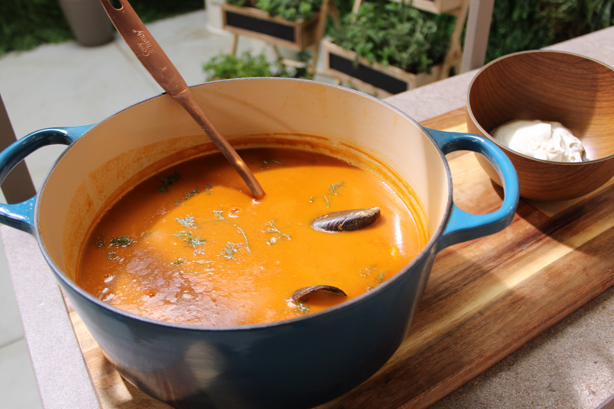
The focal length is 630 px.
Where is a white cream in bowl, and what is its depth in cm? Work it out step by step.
Location: (541, 140)
Opposite edges: (494, 129), (583, 150)
Apparent size = sqrt((583 - 494)^2 + (150 - 129)^2) = 91 px
Actual size: about 8.1 cm
Depth = focal length * actual size / apparent size = 630 * 8.1 / 91 = 56.1 cm
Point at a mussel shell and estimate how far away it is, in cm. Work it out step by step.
Location: (346, 220)
Opposite edges: (311, 226), (379, 214)
Apparent size = sqrt((379 - 311)^2 + (226 - 214)^2) = 69 px
Actual size: about 5.5 cm
Depth = focal length * actual size / apparent size = 630 * 5.5 / 69 = 50.2 cm
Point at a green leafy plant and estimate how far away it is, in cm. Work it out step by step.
Location: (249, 67)
Opposite edges: (202, 65), (307, 70)
Apparent size = sqrt((307 - 202)^2 + (70 - 65)^2) = 105 px
Actual size: about 25.4 cm
Depth = focal length * actual size / apparent size = 630 * 25.4 / 105 = 152.4 cm
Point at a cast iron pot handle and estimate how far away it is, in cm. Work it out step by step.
Location: (479, 222)
Opposite edges: (476, 135), (480, 235)
Apparent size = sqrt((480 - 476)^2 + (235 - 135)^2) = 100 px
Actual size: about 6.5 cm
Depth = focal length * actual size / apparent size = 630 * 6.5 / 100 = 41.0 cm
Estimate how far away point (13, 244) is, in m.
0.570
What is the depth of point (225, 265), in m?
0.481
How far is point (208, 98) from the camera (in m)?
0.545
